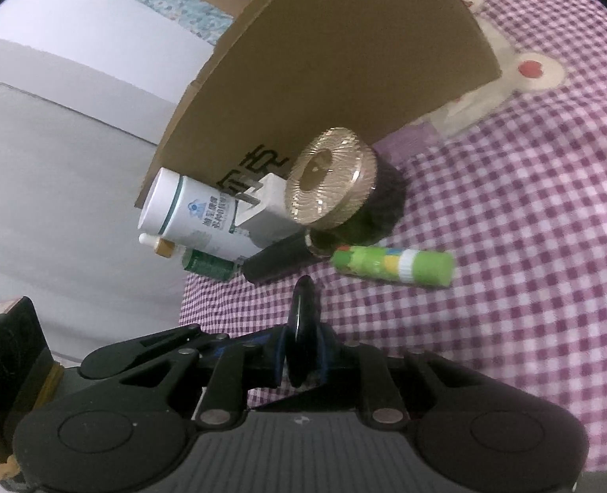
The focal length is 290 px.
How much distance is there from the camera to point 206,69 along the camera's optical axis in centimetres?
33.5

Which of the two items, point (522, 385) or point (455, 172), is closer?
point (522, 385)

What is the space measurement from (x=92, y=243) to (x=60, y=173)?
13.20 inches

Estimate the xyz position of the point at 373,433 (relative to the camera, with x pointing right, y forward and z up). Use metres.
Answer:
(0.014, 0.047, -0.036)

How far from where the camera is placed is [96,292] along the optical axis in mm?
901

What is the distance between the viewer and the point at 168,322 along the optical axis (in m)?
1.099

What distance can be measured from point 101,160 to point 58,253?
0.431 m

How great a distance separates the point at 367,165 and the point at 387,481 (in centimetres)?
12.4

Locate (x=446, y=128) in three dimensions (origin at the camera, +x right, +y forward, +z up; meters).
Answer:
(0.081, 0.143, 0.067)

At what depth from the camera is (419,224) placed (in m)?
0.142

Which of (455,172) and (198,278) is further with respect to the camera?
(198,278)

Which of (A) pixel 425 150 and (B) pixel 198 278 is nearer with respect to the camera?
(A) pixel 425 150

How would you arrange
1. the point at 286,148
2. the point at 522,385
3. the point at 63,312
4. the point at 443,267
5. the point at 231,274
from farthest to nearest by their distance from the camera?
the point at 63,312, the point at 231,274, the point at 286,148, the point at 443,267, the point at 522,385

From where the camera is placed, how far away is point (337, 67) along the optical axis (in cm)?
13.4

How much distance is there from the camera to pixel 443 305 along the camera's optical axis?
11.8cm

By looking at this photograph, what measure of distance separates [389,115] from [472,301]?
0.385ft

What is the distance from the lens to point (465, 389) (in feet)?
0.195

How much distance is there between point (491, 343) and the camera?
0.095 m

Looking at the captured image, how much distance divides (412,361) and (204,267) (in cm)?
22.5

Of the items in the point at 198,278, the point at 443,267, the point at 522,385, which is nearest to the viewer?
the point at 522,385

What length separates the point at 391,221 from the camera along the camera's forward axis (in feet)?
0.500

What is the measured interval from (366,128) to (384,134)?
0.014 m

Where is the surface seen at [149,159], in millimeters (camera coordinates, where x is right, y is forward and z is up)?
(-680, 1147, 395)
